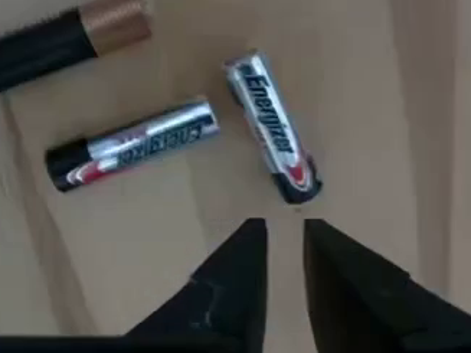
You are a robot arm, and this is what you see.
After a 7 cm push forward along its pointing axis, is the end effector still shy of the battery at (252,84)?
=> No
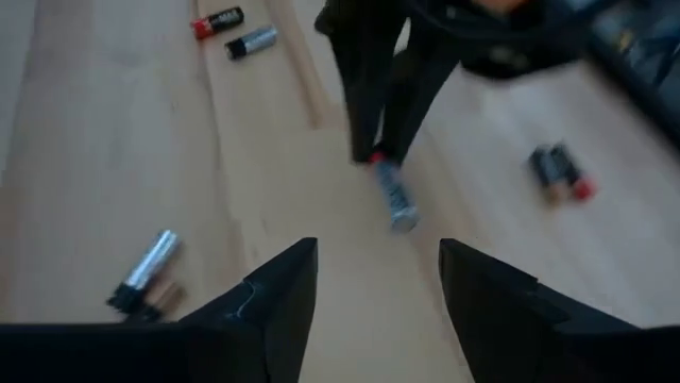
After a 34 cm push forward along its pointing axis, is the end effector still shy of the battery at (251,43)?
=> No
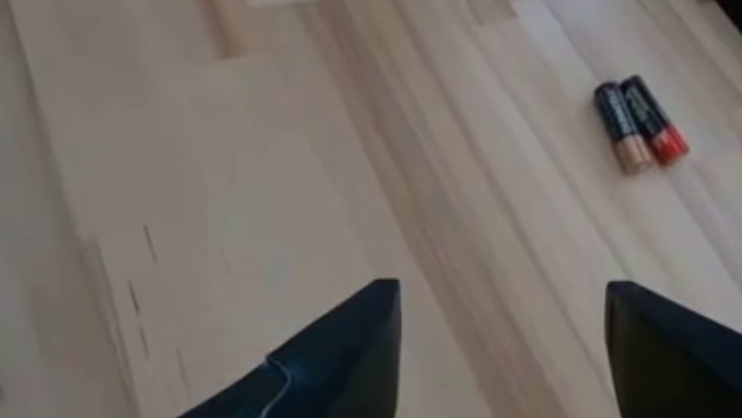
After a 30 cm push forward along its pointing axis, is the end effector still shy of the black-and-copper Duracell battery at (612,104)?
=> No
